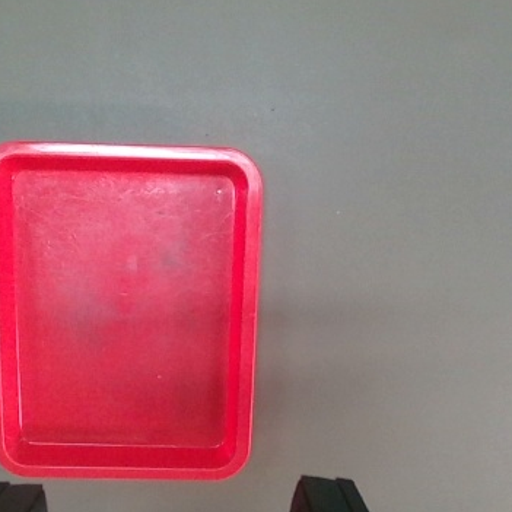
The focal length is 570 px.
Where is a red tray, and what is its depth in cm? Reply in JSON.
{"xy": [120, 248], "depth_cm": 56.5}
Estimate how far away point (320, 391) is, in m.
0.602
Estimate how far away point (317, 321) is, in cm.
58.7
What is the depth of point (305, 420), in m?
0.608
